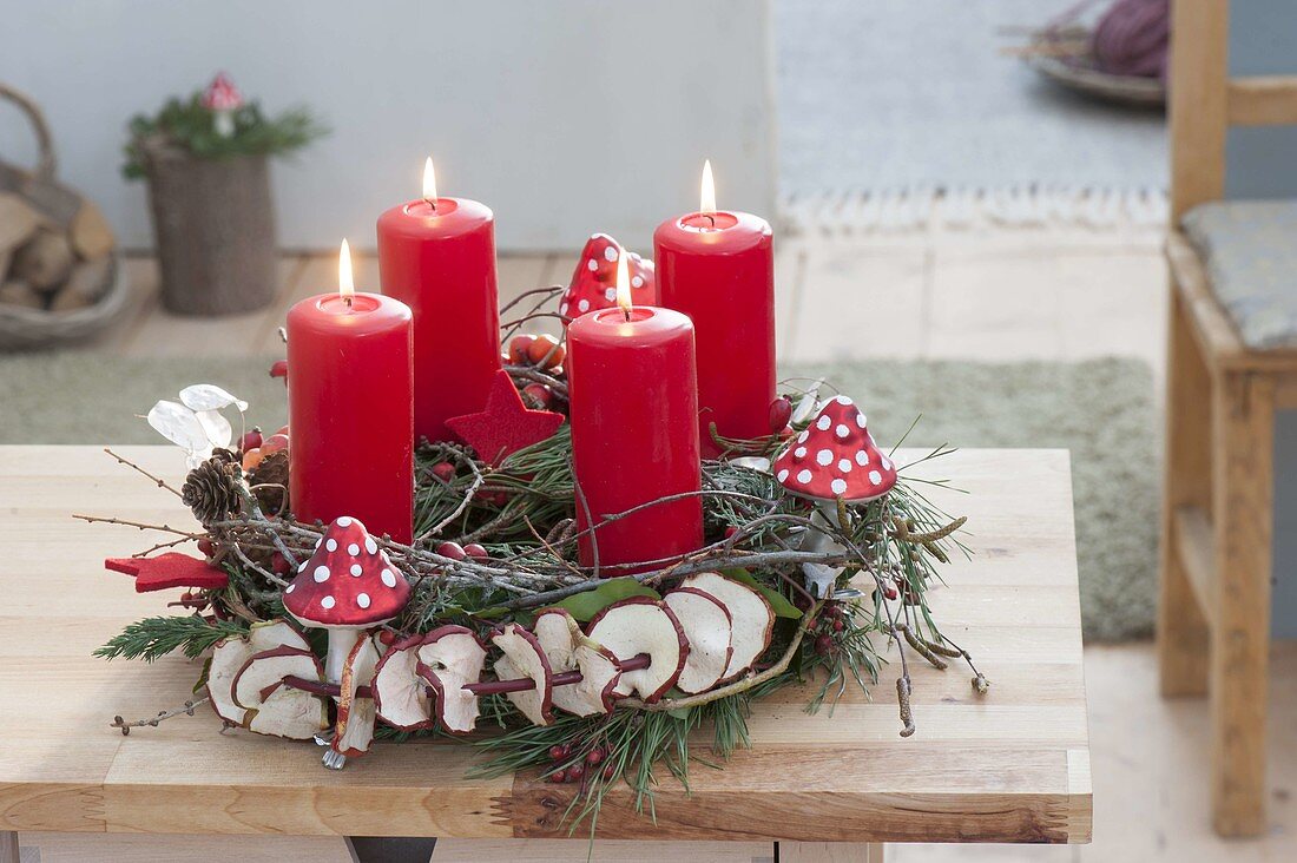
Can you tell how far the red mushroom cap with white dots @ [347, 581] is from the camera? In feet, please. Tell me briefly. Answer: Close to 4.0 feet.
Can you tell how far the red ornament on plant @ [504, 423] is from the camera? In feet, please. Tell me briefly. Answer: Close to 4.6 feet.
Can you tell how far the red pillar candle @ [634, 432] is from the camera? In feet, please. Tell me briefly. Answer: Close to 4.2 feet.
